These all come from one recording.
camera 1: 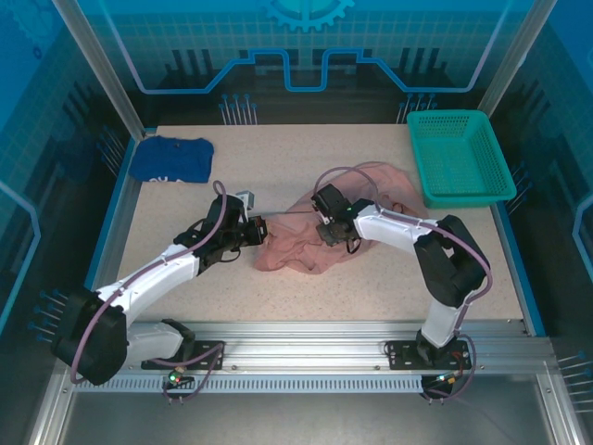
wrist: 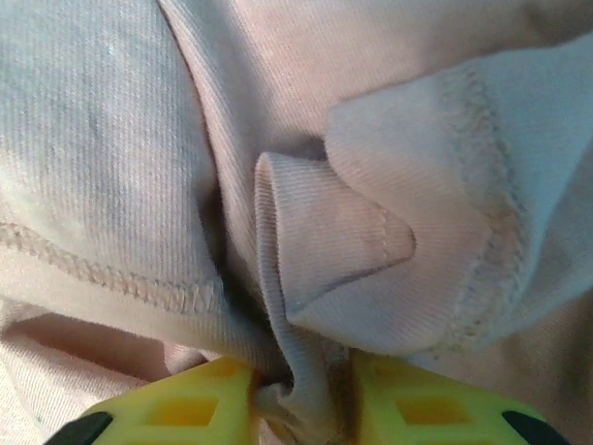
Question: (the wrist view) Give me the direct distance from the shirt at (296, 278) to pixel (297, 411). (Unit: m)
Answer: 0.027

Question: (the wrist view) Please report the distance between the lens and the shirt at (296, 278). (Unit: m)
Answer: 0.072

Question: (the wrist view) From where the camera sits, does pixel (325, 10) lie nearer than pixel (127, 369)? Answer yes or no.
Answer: yes

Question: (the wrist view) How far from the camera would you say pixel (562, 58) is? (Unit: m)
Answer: 0.064

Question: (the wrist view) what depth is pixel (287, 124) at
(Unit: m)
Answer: 0.079

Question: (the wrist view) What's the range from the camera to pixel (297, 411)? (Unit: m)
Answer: 0.077

